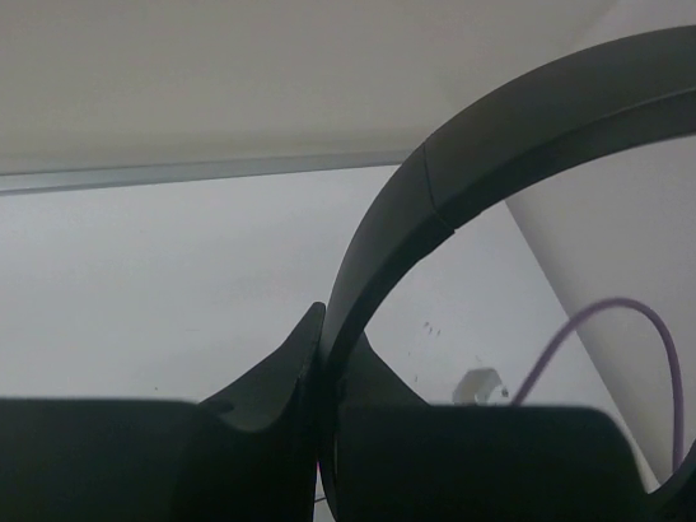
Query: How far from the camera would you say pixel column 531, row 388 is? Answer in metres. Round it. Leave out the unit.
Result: 0.77
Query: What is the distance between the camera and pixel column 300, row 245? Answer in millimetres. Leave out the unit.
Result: 725
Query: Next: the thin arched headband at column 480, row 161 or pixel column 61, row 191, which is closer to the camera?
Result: thin arched headband at column 480, row 161
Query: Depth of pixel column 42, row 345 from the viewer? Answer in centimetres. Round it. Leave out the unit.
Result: 53
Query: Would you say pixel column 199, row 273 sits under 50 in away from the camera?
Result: Yes.
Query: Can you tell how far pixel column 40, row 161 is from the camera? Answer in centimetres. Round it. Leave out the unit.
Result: 60
